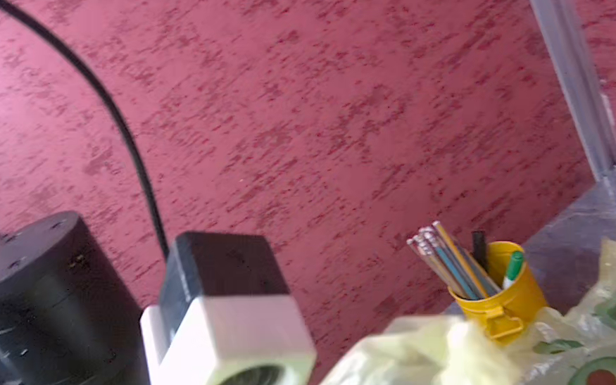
**Question:** Depth check: which is nearer the camera, the point at 120,324 or the point at 190,174? Tell me briefly.
**Answer:** Going with the point at 120,324.

**Question:** how much further is the point at 310,56 than the point at 269,253 from the cam
Answer in a sentence.
**Answer:** The point at 310,56 is 0.501 m farther back.

**Question:** Please estimate how far the point at 120,324 lies from the point at 545,90. Answer in a sentence.
**Answer:** I'd say 0.718 m.

